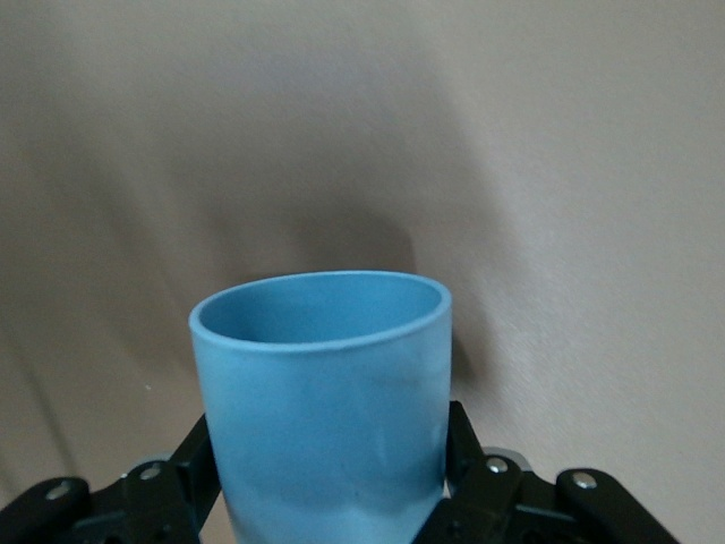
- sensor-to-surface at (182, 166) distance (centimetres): 17.7
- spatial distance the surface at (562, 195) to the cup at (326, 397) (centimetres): 11.3
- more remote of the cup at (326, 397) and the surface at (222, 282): surface at (222, 282)
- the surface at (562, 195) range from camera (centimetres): 15.8
